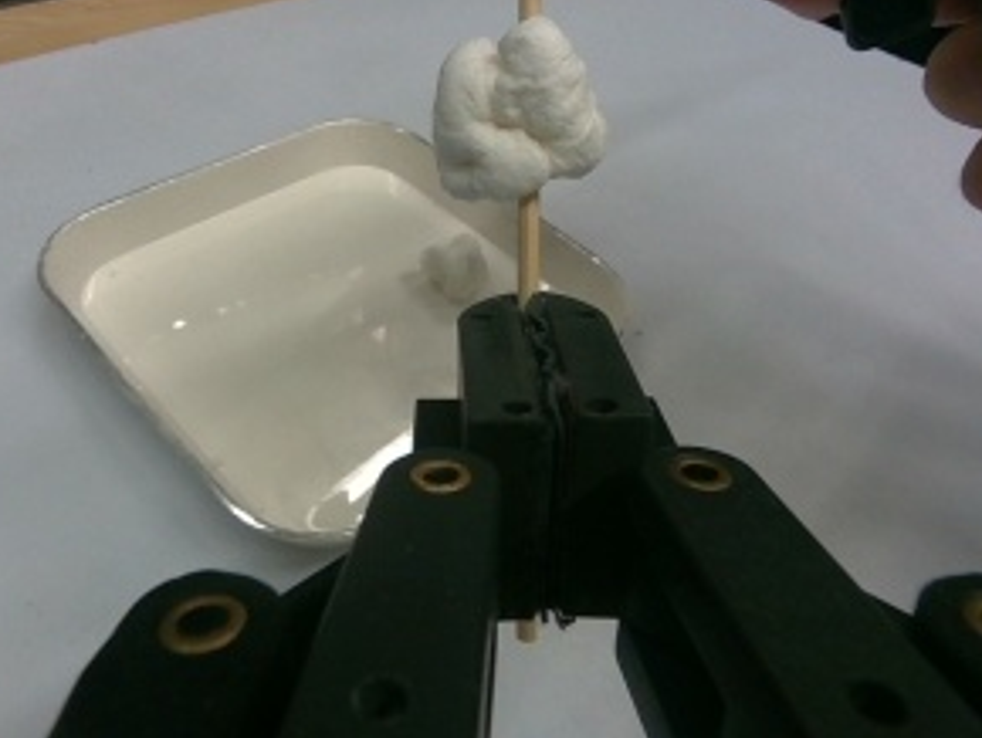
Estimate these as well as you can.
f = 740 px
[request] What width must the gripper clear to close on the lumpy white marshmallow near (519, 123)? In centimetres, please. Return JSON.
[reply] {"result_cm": 2.8}
